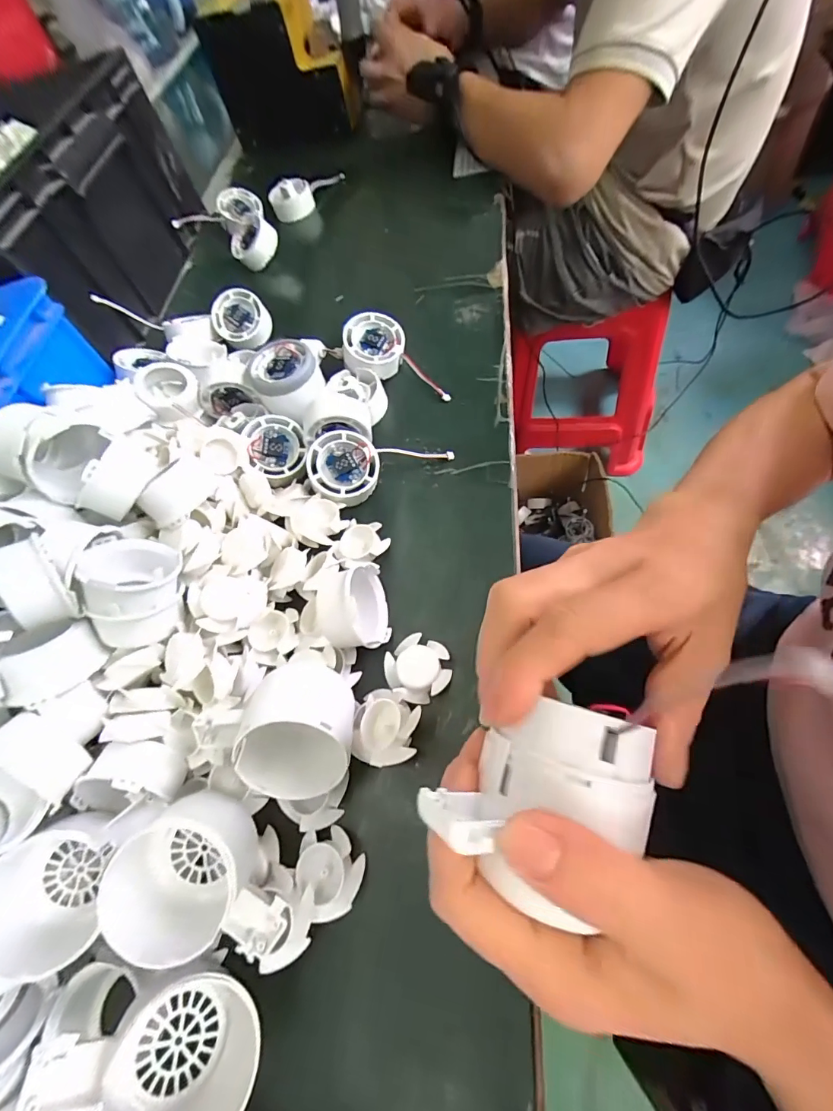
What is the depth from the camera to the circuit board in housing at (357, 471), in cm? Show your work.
Edge pixels: (321, 435), (453, 461)
Physical span parallel to the image plane ≈ 10.3 cm
Span in pixels = √((453 - 321)² + (461 - 435)²) = 135 px
Focal length ≈ 440 px
Distance = focal length · physical span / span in pixels = 440 · 10.3 / 135 = 33.6 cm
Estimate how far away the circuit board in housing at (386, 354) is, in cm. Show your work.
Edge pixels: (343, 360), (451, 396)
Physical span parallel to the image plane ≈ 10.1 cm
Span in pixels = √((451 - 343)² + (396 - 360)²) = 114 px
Distance = focal length · physical span / span in pixels = 440 · 10.1 / 114 = 39.0 cm
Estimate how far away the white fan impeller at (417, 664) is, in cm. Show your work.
Edge pixels: (418, 632), (417, 704)
Physical span parallel to the image plane ≈ 4.6 cm
Span in pixels = √((418 - 417)² + (704 - 632)²) = 72 px
Distance = focal length · physical span / span in pixels = 440 · 4.6 / 72 = 28.1 cm
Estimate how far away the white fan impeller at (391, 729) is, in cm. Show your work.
Edge pixels: (385, 689), (385, 767)
Physical span parallel to the image plane ≈ 4.5 cm
Span in pixels = 767 - 689 = 78 px
Distance = focal length · physical span / span in pixels = 440 · 4.5 / 78 = 25.4 cm
